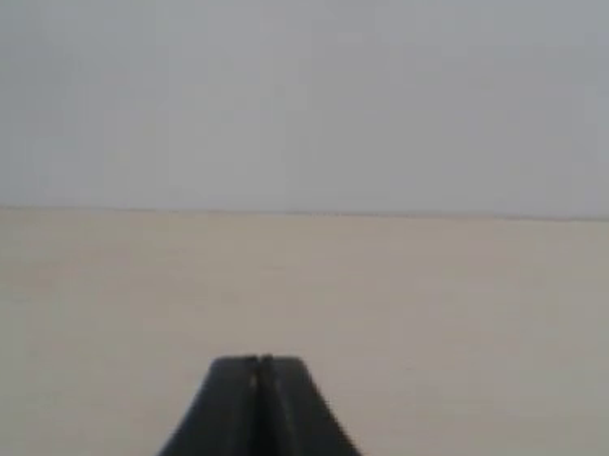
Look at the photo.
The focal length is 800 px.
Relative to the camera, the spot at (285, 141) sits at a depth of 67.8 cm.
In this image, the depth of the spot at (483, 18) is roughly 62.6 cm.
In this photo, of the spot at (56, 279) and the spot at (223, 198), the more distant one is the spot at (223, 198).
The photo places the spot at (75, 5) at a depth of 61.2 cm.
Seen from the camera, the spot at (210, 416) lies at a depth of 9.6 cm.
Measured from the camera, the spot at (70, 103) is 65.6 cm away.
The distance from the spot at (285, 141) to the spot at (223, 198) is 7.8 cm.
